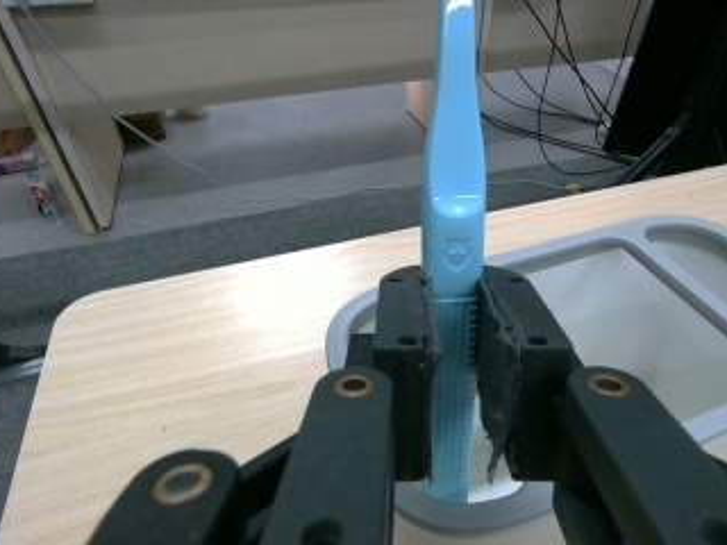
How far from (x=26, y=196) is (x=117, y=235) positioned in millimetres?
428

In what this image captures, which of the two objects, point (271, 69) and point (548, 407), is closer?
point (548, 407)

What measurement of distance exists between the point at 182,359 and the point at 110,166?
5.312 feet

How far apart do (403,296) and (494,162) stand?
67.91 inches

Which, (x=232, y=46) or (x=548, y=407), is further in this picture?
(x=232, y=46)

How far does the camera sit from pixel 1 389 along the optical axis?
3.547ft

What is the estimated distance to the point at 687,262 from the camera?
173 mm

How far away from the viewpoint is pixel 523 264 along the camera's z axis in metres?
0.163

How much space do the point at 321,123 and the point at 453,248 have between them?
2086 mm

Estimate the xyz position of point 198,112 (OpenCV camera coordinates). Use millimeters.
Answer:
(-698, -687, 2186)

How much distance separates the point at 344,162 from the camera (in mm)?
1825

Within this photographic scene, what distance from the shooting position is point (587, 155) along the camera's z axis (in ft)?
5.586

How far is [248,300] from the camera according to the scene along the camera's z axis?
1.040 ft

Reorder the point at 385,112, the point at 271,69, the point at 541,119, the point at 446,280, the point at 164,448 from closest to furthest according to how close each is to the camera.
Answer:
the point at 446,280, the point at 164,448, the point at 271,69, the point at 541,119, the point at 385,112

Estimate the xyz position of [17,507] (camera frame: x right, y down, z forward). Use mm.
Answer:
(-146, 100, 224)

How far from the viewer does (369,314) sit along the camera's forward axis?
0.143 meters

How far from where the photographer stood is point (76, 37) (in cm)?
122.7

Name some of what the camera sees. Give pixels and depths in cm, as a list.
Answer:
- light-blue toothbrush (453,171): 9.2 cm
